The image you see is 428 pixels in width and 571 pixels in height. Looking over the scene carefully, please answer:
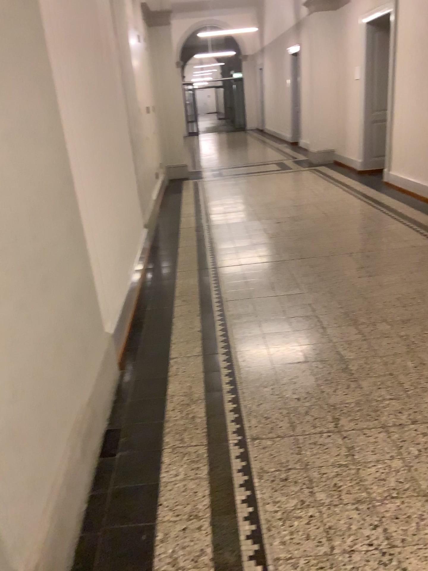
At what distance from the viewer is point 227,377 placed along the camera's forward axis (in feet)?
8.65

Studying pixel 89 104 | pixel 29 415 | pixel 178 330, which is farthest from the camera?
pixel 178 330

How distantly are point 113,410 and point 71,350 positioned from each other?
0.58 meters

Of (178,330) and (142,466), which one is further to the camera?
(178,330)

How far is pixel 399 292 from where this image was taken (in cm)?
347

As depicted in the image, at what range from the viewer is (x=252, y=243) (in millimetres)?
4879

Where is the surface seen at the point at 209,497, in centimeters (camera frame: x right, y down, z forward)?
(-1, 85, 185)

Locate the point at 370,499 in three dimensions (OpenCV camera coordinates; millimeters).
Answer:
(584, 819, 1766)

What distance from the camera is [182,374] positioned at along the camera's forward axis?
8.84ft

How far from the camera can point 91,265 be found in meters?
2.45

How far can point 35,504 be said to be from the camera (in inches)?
55.3

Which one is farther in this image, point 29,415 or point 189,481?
point 189,481

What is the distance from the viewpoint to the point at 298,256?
4387 millimetres

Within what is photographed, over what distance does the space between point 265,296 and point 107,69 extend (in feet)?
6.77

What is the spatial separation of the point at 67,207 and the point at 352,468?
1.64 meters

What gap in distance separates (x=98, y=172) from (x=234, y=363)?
146 centimetres

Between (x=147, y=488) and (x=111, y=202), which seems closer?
(x=147, y=488)

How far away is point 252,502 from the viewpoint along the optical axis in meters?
1.81

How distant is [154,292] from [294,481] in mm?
2308

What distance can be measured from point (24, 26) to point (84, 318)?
1218 mm

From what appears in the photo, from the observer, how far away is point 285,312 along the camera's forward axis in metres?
3.34

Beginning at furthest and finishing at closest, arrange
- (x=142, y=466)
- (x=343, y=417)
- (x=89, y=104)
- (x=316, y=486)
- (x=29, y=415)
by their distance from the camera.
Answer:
(x=89, y=104) > (x=343, y=417) > (x=142, y=466) > (x=316, y=486) > (x=29, y=415)

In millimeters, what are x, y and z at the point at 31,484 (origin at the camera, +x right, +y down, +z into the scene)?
(-547, 616, 1428)
